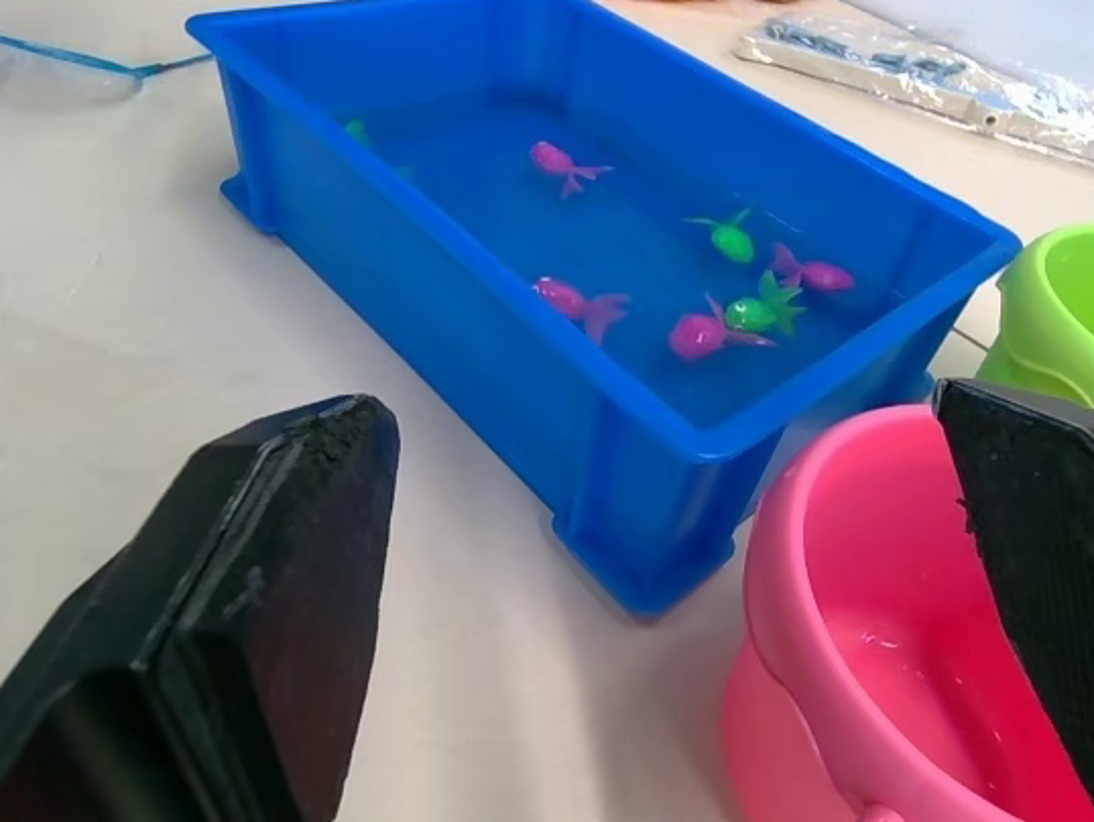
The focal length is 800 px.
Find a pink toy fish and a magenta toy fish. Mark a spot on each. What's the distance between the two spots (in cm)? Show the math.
Pink toy fish: pixel (554, 161), depth ≈ 40.6 cm
Magenta toy fish: pixel (824, 277), depth ≈ 35.7 cm
Gap in the image plane ≈ 14.2 cm
Depth gap = 40.6 − 35.7 = 4.9 cm
Distance = √(gap in the image plane² + depth gap²) = √(14.2² + 4.9²) = 15.0 cm
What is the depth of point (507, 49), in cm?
40.3
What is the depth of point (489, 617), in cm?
23.5
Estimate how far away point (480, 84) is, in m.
0.402
